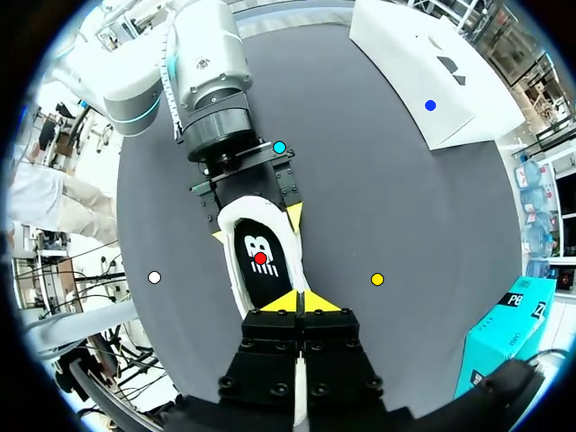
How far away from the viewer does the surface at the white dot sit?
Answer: 26.9 cm
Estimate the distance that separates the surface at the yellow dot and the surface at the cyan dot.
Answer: 22.5 cm
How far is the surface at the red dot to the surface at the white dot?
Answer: 24.4 cm
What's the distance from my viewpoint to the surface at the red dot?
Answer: 22.4 cm
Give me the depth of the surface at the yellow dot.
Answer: 25.7 cm
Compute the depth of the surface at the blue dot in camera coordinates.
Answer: 21.4 cm
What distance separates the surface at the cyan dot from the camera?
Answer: 19.7 cm
